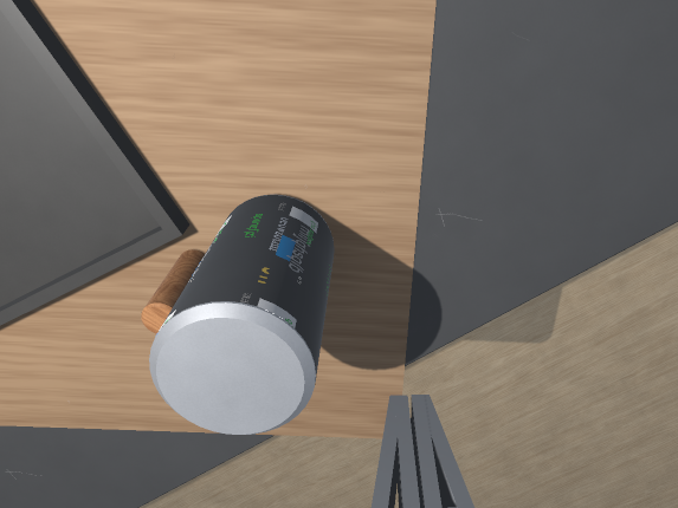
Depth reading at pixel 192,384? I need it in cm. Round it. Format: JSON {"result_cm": 23}
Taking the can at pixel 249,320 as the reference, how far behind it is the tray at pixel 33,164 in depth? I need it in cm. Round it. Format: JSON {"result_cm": 10}
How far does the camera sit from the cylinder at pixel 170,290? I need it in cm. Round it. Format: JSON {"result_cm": 29}
